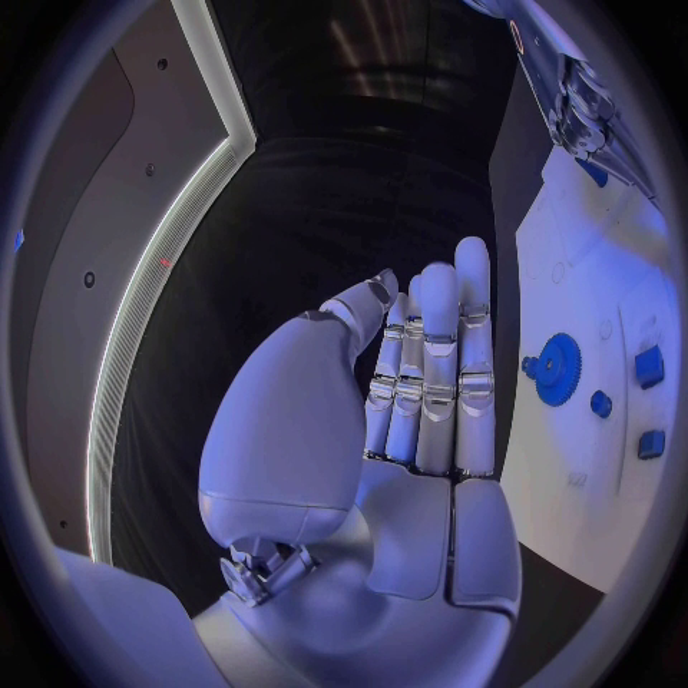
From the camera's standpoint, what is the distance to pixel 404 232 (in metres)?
0.805

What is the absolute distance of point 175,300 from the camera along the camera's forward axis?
987 millimetres

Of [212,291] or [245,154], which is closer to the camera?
[212,291]

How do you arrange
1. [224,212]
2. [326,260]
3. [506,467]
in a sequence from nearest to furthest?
[506,467] → [326,260] → [224,212]

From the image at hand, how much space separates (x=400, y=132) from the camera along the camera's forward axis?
40.52 inches

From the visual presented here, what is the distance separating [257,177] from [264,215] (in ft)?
1.586

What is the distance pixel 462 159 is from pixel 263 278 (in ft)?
4.393

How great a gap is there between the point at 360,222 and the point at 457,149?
0.882 metres

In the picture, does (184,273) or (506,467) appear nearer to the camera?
(506,467)

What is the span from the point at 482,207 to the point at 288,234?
103.0cm

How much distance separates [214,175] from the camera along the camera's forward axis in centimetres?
123.7

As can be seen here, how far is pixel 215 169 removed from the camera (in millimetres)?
1236

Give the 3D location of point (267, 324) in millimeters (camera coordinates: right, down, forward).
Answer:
(-340, -71, 799)

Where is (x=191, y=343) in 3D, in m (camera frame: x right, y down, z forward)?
(-0.837, -0.009, 0.861)

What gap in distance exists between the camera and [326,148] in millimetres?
1118

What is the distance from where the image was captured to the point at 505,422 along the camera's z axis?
0.209 meters

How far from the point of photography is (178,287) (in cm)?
101.8

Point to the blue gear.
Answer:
(556, 367)
